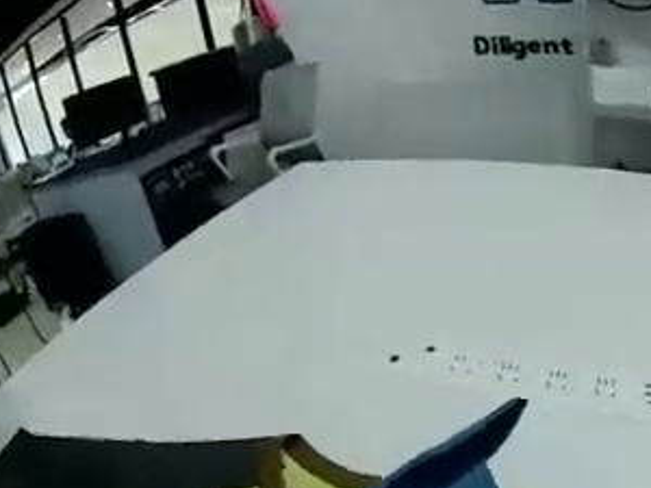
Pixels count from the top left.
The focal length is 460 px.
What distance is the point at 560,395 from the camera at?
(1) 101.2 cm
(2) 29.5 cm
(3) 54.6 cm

(2) 29.5 cm

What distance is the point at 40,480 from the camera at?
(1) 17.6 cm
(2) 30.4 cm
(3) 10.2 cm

(2) 30.4 cm

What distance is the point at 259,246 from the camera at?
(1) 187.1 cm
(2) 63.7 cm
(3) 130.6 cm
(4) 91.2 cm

(2) 63.7 cm

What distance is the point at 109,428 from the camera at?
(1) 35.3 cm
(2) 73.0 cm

(1) 35.3 cm

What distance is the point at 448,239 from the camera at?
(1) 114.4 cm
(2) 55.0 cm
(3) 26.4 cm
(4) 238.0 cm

(2) 55.0 cm

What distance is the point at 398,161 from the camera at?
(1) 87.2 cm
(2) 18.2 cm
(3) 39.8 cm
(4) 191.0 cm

(1) 87.2 cm

